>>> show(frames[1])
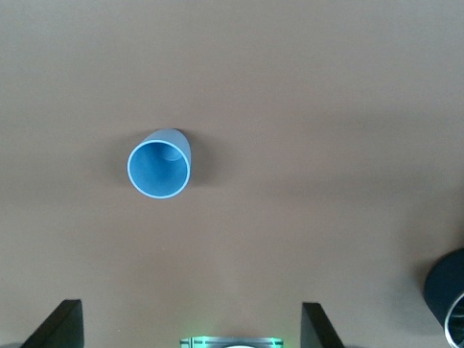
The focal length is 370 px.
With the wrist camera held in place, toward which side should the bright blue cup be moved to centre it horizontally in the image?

right

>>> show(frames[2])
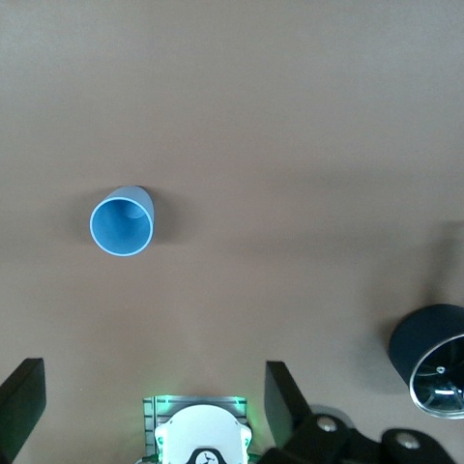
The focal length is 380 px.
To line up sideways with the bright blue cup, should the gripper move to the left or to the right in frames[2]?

left

